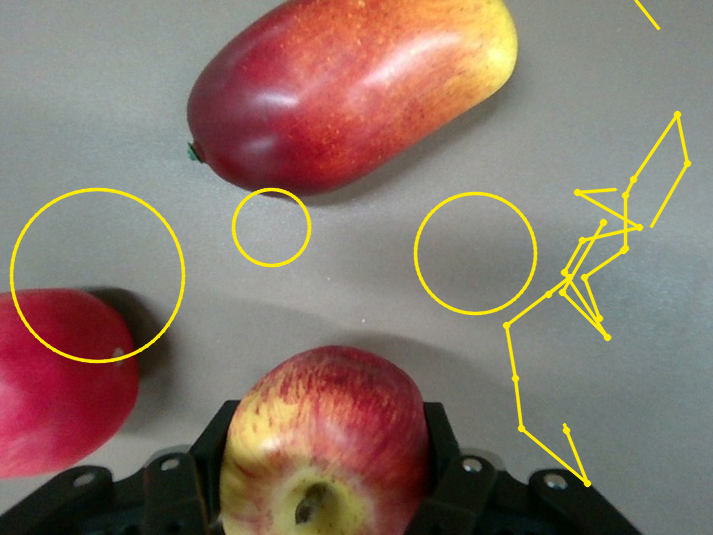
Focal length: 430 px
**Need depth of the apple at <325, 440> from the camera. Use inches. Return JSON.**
{"answer_in": 4.6}

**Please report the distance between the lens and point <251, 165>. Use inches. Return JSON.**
{"answer_in": 6.0}

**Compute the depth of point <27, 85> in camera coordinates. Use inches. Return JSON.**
{"answer_in": 8.0}

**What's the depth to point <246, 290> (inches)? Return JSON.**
{"answer_in": 8.0}

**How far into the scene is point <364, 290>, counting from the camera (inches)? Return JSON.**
{"answer_in": 7.8}

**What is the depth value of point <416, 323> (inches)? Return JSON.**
{"answer_in": 7.8}

